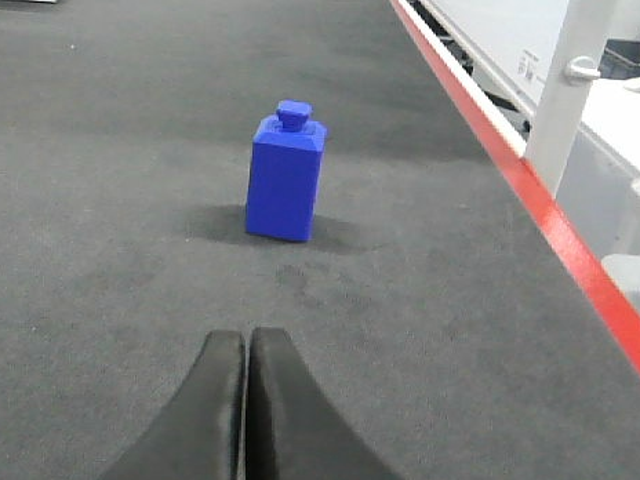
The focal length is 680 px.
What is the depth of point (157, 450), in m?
0.084
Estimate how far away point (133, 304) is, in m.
0.399
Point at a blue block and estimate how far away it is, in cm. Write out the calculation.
Position in the image: (287, 142)
Endpoints: (275, 236), (295, 101)
Span in pixels = sqrt((295 - 275)^2 + (236 - 101)^2) = 136 px
Real span ≈ 9.4 cm
Distance = focal length * real span / span in pixels = 680 * 9.4 / 136 = 47.0 cm
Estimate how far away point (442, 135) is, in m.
0.689
